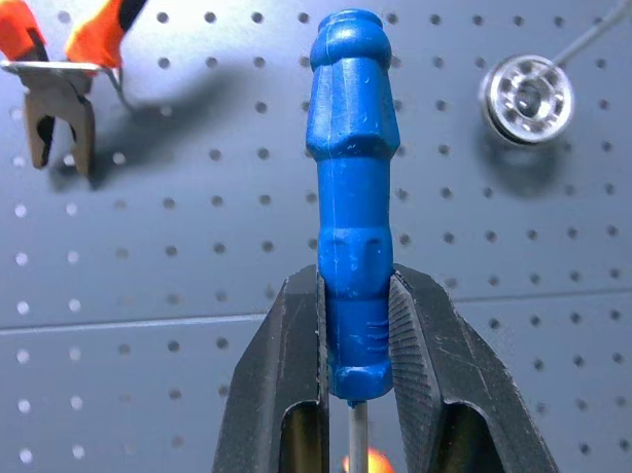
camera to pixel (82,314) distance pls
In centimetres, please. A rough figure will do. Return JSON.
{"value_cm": 23}
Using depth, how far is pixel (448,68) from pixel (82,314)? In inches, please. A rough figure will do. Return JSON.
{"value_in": 10}
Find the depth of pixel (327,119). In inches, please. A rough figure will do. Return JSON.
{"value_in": 4}
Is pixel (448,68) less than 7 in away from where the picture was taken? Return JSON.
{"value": false}
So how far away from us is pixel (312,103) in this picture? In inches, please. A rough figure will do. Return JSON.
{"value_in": 4}
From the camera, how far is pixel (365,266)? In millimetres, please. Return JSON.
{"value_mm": 90}
